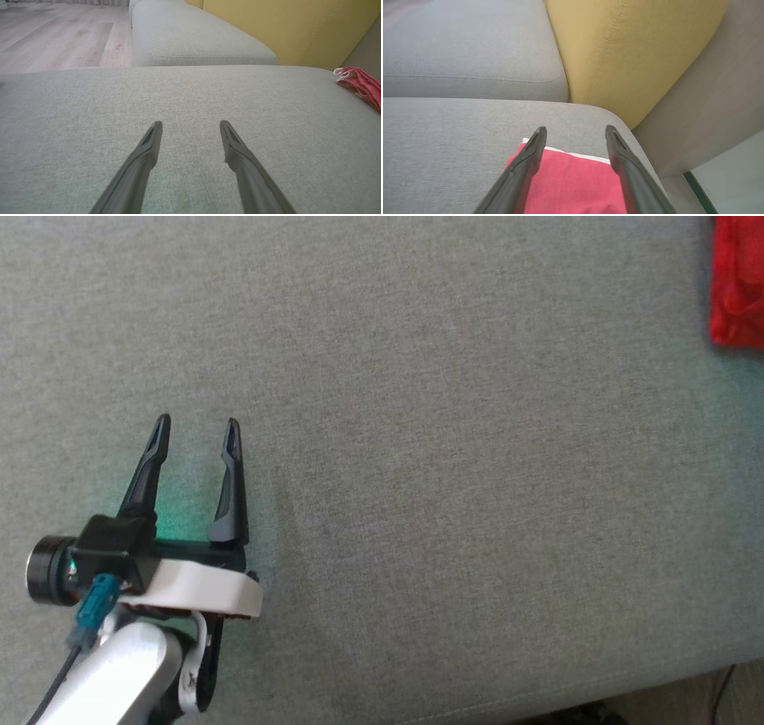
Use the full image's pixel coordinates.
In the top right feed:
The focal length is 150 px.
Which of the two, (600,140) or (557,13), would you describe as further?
(557,13)

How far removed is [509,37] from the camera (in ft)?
1.617

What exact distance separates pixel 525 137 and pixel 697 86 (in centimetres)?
48.6

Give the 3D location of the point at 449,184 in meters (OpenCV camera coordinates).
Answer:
(-0.145, 0.076, 0.166)

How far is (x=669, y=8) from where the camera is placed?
11.13 inches

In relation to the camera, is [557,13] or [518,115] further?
[557,13]

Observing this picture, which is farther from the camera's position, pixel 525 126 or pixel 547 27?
pixel 547 27

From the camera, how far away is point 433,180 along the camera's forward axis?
16.4 centimetres

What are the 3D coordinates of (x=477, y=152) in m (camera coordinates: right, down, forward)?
(-0.134, 0.046, 0.201)

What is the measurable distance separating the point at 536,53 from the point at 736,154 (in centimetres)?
77.2

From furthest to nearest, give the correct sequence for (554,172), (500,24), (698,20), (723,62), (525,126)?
(500,24)
(723,62)
(698,20)
(525,126)
(554,172)

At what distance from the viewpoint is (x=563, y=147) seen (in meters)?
0.243

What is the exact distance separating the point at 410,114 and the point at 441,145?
94 mm

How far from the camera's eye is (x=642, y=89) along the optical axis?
0.433m

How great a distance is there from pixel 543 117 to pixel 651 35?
0.291 meters

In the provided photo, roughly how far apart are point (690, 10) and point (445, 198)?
51.8cm

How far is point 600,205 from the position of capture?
0.519ft

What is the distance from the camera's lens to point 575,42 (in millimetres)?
470

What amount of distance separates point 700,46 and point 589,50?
11.22 inches

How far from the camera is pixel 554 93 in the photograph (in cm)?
44.2

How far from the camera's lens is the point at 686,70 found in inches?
17.19

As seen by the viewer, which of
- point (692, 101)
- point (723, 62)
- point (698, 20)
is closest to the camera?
point (698, 20)

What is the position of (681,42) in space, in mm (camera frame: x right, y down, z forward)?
(257, -183, 340)
